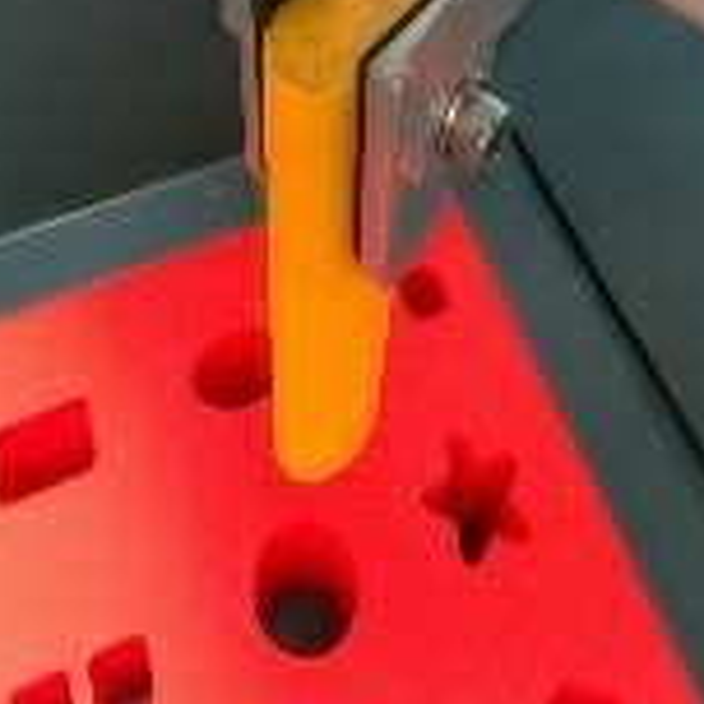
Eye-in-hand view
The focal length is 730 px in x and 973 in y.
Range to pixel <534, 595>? Approx. 247 mm.
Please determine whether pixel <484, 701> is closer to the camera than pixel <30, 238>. Yes.
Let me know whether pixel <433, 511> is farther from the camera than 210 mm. Yes.
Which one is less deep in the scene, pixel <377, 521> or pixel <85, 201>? Pixel <377, 521>.
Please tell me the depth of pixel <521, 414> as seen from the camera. Approx. 276 mm.
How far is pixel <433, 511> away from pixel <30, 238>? Approx. 224 mm.
